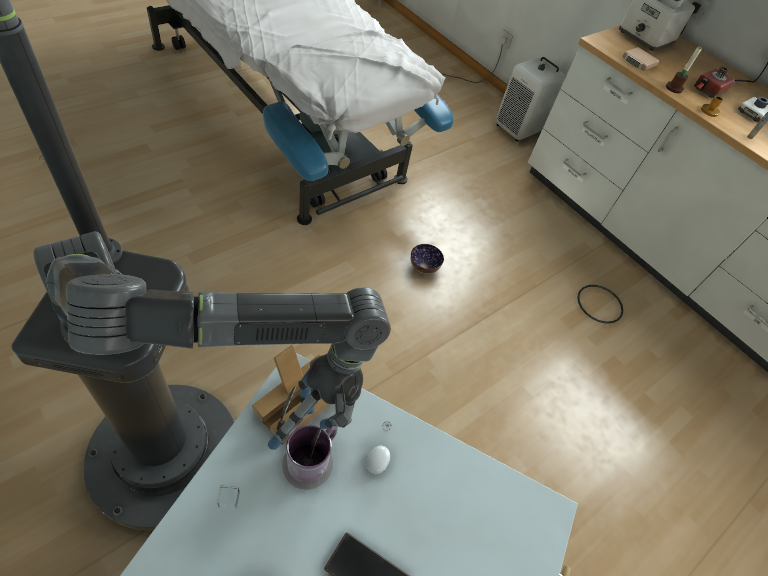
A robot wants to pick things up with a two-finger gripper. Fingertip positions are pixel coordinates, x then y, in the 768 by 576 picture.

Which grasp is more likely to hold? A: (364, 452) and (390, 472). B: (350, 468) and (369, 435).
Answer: A

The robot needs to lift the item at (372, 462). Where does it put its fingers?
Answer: [[364, 453], [390, 469]]

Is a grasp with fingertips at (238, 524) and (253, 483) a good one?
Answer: No

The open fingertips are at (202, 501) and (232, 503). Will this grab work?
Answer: No

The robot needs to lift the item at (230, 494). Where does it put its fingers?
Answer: [[214, 498], [243, 500]]

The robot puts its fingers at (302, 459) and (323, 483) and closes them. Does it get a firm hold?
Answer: Yes

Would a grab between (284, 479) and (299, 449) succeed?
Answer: Yes

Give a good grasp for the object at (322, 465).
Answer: [[284, 464], [331, 461]]

